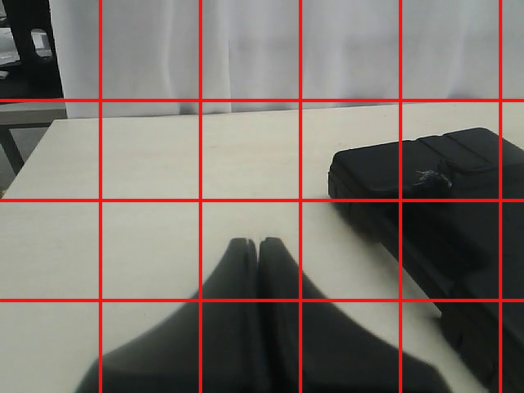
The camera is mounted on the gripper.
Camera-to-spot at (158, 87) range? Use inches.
25.2 inches
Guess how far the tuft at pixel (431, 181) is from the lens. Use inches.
15.0 inches
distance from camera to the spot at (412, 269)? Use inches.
13.1 inches
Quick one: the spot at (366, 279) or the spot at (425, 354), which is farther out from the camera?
the spot at (366, 279)
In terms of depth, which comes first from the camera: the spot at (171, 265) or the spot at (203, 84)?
the spot at (171, 265)
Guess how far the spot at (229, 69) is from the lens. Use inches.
25.6 inches
